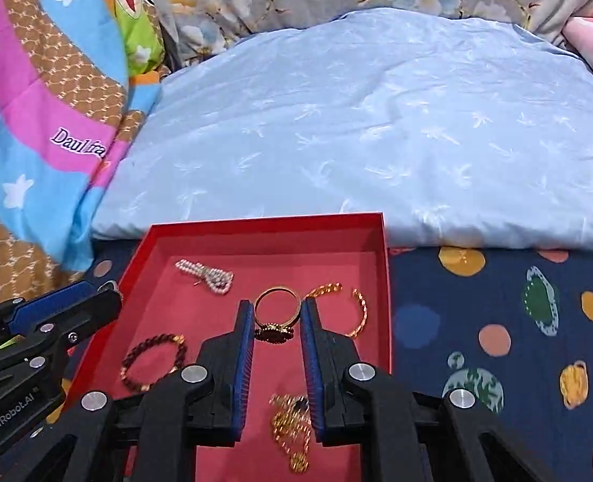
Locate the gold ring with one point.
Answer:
[275, 314]

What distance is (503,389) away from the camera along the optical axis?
0.637 feet

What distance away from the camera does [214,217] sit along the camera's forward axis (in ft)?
1.11

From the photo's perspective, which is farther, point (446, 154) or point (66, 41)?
point (66, 41)

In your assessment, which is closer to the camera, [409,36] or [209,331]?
[209,331]

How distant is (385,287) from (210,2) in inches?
39.82

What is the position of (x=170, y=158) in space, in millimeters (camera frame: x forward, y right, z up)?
(446, -183, 121)

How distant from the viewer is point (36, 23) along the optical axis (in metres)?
0.38

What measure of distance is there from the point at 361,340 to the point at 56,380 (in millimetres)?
215

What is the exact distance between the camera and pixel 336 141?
402 mm

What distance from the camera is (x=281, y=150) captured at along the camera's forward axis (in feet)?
1.34

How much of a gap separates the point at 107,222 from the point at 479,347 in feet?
1.41

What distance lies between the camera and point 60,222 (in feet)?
1.14

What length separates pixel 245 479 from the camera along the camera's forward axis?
0.19 m

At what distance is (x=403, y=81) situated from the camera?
51.9 cm

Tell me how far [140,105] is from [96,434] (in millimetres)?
679

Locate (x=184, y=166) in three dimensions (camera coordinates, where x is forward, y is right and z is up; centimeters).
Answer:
(42.3, -15.3, 10.2)

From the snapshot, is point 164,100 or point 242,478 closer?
point 242,478
